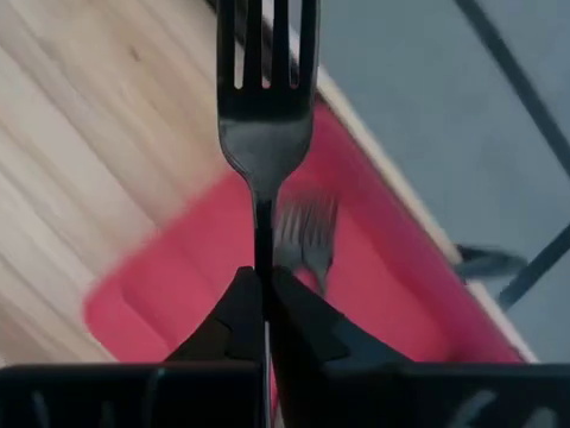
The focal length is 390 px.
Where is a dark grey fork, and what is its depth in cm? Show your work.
Location: (264, 113)
Opposite edges: (222, 148), (308, 148)
Apparent span = 308 - 222 = 86 px
Actual span ≈ 2.2 cm
Depth = focal length × actual span / apparent span = 390 × 2.2 / 86 = 10.0 cm
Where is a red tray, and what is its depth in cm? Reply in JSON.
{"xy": [398, 293], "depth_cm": 31.4}
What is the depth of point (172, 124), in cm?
28.2
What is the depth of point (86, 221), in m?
0.272
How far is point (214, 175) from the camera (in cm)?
28.8
